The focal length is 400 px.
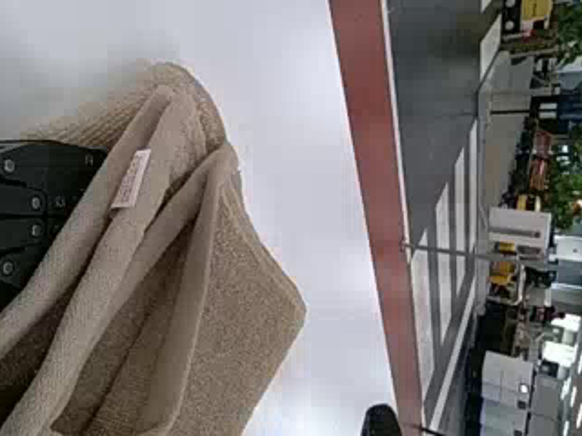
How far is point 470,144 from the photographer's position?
578.9cm

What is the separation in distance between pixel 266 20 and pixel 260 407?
325 millimetres

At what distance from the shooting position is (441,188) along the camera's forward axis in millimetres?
4540

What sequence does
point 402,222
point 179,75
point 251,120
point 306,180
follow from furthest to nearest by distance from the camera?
point 402,222, point 306,180, point 251,120, point 179,75

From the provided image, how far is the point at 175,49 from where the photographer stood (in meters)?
0.231

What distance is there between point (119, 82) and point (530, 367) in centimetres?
874.7

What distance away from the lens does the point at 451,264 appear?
18.025ft

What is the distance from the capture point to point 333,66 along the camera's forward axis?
38.7 centimetres

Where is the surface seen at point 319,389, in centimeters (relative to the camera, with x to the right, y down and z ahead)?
(3.1, 19.2, 44.3)

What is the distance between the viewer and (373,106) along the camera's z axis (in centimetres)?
266.6

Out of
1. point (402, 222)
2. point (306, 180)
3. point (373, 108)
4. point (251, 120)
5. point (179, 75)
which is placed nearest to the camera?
point (179, 75)

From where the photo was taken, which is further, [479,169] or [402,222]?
[479,169]

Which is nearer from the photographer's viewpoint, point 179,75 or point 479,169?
point 179,75

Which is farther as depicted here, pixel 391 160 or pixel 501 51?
pixel 501 51

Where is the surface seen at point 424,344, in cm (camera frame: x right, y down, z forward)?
(154.5, 147.4, 471.2)

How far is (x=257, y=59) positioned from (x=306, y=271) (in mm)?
202

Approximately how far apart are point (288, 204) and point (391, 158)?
289.3cm

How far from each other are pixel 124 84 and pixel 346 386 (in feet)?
1.457

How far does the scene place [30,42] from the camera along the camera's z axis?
16.4 centimetres

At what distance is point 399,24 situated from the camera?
2.921 metres

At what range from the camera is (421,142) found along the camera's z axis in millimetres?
3727

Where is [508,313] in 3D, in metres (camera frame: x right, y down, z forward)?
(4.629, 2.046, 8.770)

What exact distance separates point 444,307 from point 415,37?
11.743 ft
